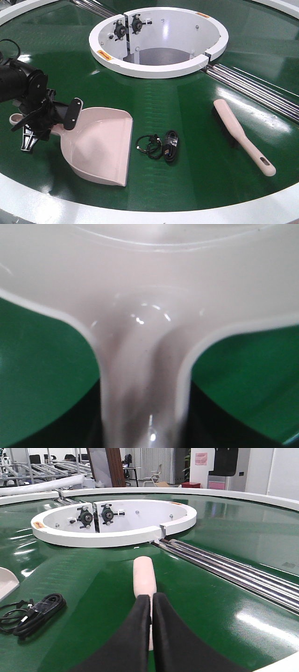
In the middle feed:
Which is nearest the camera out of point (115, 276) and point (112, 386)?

It's point (112, 386).

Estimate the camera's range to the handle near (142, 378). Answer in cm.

10.8 cm, roughly.

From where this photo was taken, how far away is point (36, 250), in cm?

I'd say 11.9 cm.

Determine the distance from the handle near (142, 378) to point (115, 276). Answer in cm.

Looks like 5.6 cm.

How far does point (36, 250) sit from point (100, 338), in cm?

5.6 cm or so.

